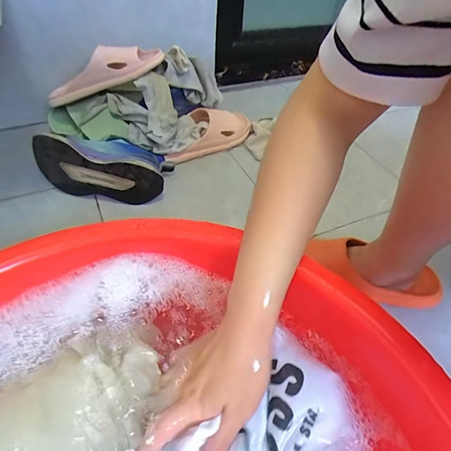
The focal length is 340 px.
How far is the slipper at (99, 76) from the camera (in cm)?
71.6
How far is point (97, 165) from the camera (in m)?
0.591
